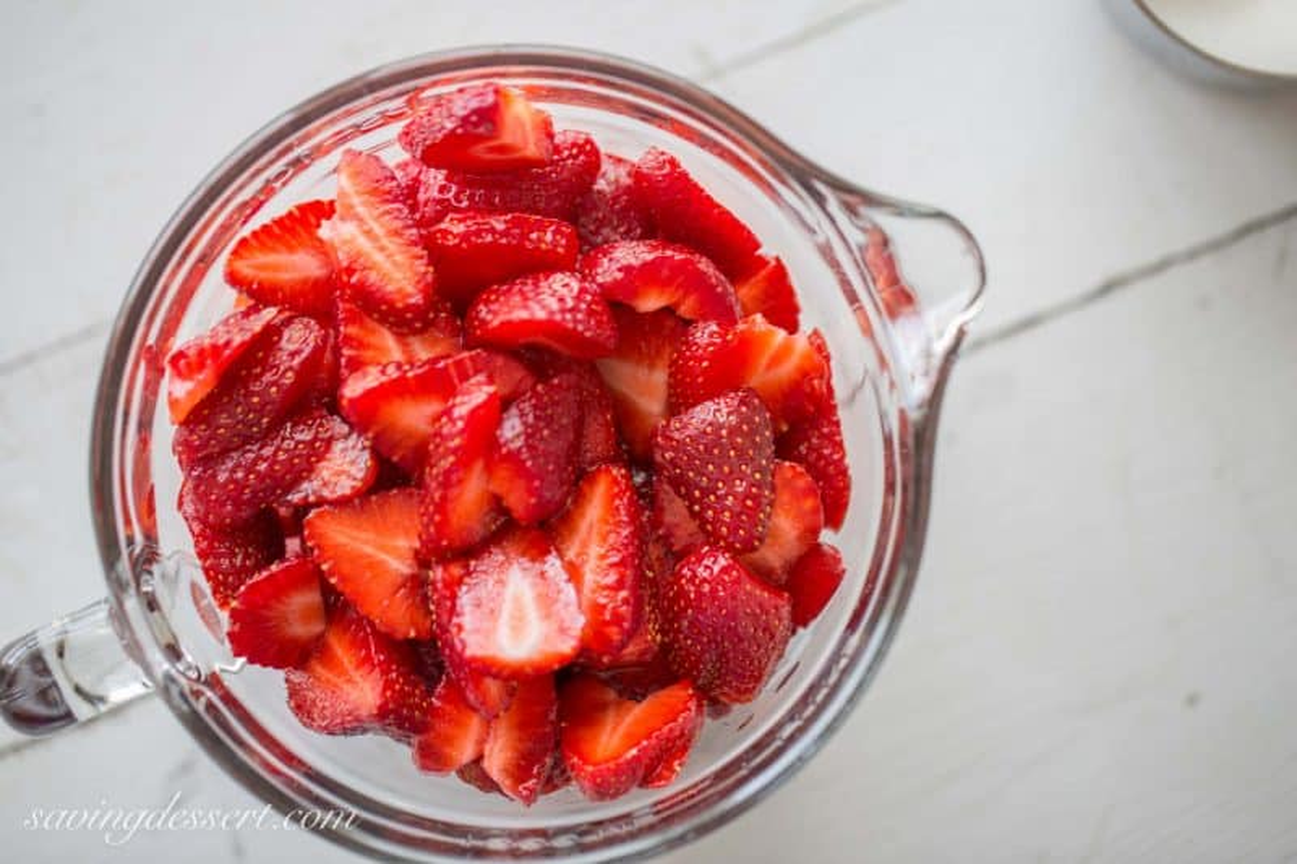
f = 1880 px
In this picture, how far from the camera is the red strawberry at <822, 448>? About 445 millimeters
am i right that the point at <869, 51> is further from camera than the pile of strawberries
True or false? True
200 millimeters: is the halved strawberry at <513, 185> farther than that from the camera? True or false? True
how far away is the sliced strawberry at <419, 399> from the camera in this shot About 409 millimeters
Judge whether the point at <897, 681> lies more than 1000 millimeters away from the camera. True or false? False
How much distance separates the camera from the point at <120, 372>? About 447 millimeters
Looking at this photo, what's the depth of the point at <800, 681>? About 470 millimeters
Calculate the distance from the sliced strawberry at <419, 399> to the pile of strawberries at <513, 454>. About 24 millimeters
